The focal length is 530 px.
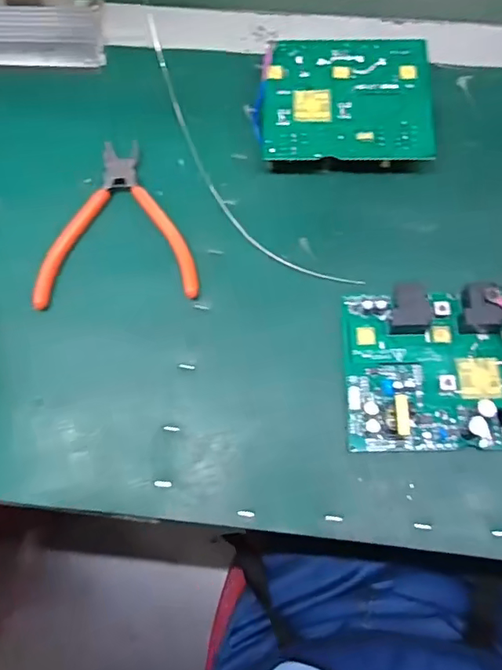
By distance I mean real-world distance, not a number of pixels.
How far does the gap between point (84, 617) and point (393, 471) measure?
39.60 inches

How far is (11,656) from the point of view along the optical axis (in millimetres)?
1050

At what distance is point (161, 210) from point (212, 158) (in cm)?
6.3

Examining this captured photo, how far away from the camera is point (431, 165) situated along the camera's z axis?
16.26 inches

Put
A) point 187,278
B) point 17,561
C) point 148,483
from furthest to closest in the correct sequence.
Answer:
point 17,561
point 187,278
point 148,483

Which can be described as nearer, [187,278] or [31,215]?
[187,278]

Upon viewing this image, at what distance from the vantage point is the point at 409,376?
1.191 feet

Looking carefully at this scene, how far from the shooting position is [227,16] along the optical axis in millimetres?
489

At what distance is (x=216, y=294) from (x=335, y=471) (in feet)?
0.511

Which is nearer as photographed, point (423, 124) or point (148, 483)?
point (148, 483)

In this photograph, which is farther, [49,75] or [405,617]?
[49,75]

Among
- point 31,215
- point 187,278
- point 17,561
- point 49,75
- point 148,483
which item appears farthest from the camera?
point 17,561

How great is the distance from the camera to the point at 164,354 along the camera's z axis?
0.391 meters

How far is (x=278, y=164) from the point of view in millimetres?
419

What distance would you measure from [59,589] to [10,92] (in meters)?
0.989

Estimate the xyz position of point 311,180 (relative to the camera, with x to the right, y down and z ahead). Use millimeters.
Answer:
(48, -123, 419)

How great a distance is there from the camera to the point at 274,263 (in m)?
0.404

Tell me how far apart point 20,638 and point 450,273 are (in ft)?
3.658

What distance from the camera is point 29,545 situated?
3.665 feet

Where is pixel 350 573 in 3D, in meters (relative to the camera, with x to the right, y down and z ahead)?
(0.089, 0.212, 0.463)

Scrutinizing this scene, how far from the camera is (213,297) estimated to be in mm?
400

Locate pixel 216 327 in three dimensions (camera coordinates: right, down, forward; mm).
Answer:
(-25, -6, 394)

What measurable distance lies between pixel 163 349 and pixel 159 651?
37.83 inches
